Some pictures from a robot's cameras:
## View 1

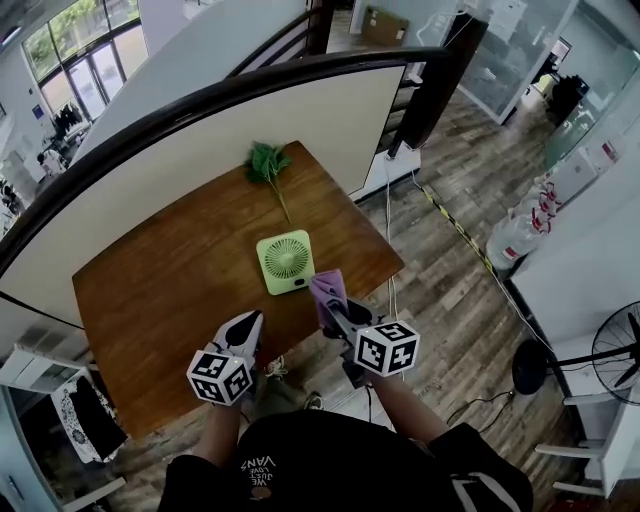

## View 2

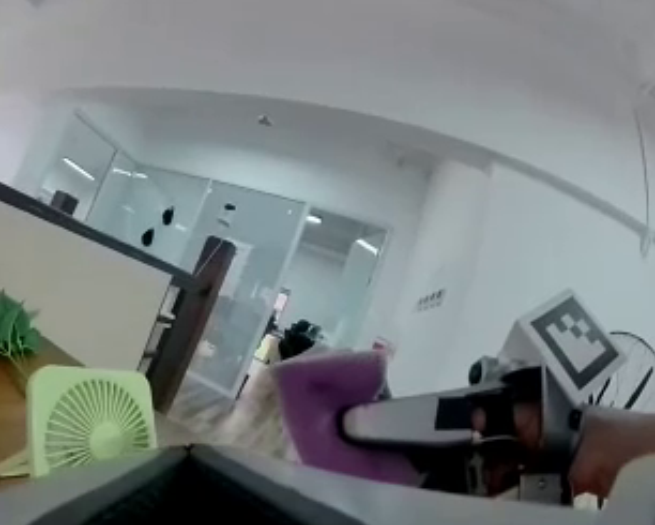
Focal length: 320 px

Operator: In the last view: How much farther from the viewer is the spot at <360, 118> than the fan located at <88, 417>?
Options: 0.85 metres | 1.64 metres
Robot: 1.64 metres
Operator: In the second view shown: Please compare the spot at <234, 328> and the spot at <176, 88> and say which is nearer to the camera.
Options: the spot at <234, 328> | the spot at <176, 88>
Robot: the spot at <176, 88>
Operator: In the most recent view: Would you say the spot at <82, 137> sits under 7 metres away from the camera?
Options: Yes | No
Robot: Yes
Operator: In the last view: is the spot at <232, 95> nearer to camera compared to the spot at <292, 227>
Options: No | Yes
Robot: Yes
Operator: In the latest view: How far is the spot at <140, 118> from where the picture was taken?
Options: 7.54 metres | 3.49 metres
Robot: 3.49 metres
